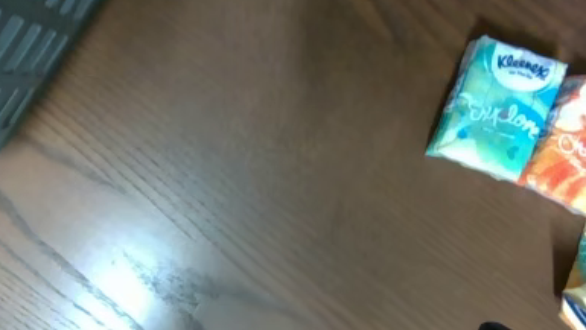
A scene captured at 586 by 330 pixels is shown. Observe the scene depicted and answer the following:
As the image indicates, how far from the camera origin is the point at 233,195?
0.327m

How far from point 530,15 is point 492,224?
0.133m

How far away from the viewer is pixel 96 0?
0.926 ft

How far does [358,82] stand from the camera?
327 mm

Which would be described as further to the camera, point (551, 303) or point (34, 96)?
point (551, 303)

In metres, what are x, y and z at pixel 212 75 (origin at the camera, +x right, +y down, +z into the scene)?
(-0.053, -0.058, 0.320)

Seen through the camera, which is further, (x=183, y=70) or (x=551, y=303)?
(x=551, y=303)

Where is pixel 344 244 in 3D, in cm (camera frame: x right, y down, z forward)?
(3.3, 5.3, 33.4)

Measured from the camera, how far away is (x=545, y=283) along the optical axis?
34.6 centimetres

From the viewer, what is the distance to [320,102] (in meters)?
0.326

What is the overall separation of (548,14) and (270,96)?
0.590ft

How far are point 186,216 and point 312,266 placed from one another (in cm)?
9.1

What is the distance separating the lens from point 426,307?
0.341 meters

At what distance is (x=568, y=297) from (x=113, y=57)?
311 mm

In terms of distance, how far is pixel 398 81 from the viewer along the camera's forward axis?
329 mm

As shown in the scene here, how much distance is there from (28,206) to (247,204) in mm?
151

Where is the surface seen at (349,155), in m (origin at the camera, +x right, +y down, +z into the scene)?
(0.035, -0.006, 0.330)

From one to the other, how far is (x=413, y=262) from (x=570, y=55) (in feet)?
0.533

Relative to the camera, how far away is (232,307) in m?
0.332

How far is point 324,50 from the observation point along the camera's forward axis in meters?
0.324
